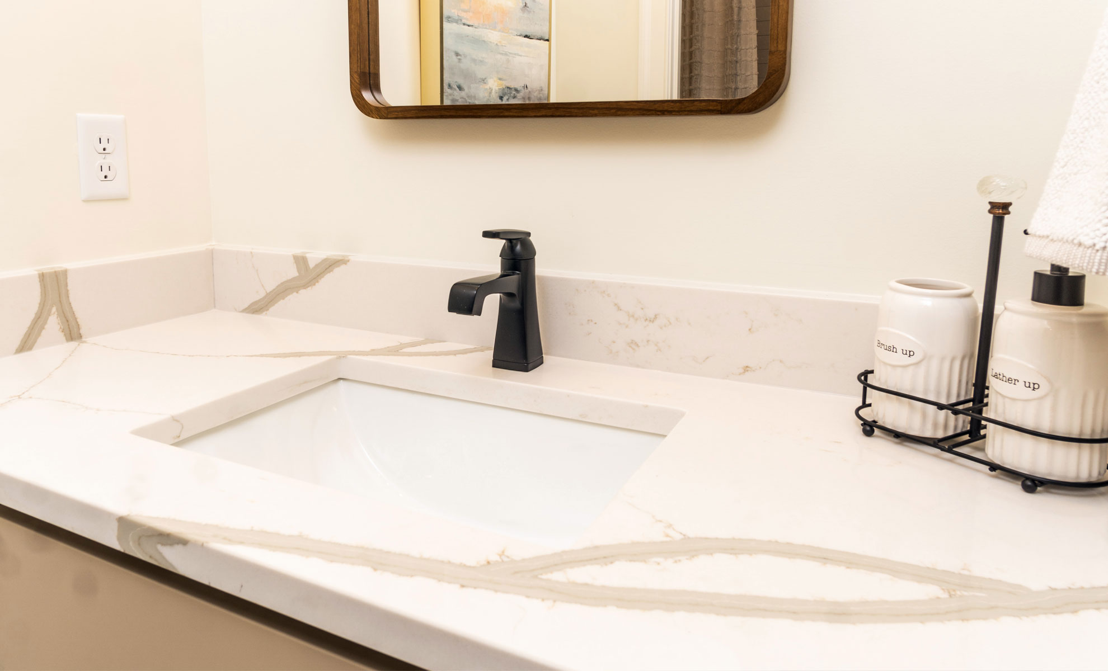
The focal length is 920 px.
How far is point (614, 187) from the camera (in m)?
0.968
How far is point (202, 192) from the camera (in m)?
1.210
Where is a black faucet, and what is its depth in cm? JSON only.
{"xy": [511, 302], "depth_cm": 96.1}
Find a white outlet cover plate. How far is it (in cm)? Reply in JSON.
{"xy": [94, 157], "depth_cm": 106.4}
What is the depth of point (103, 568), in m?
0.707
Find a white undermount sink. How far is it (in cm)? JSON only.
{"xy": [441, 456], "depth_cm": 96.4}
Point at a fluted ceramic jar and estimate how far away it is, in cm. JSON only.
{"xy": [924, 353], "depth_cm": 75.8}
